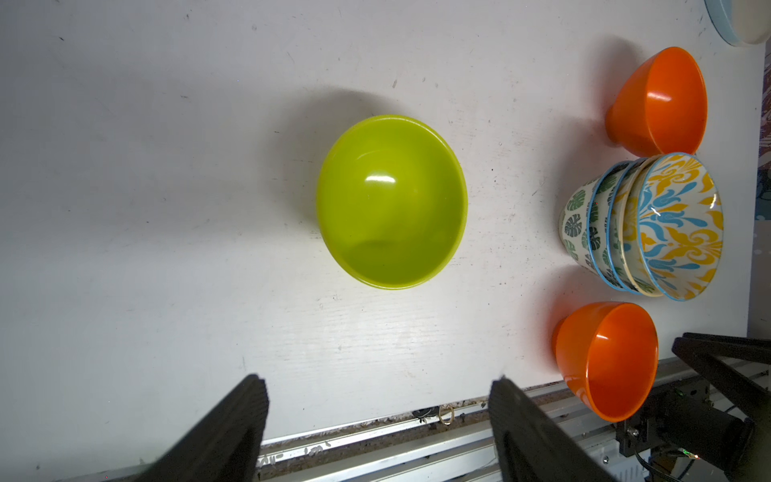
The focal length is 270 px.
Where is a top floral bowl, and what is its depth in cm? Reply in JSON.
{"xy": [678, 205], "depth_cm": 26.7}
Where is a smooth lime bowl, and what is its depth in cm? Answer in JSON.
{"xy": [392, 199], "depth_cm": 23.0}
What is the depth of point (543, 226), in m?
0.303
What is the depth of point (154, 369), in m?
0.192
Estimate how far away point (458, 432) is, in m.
0.279
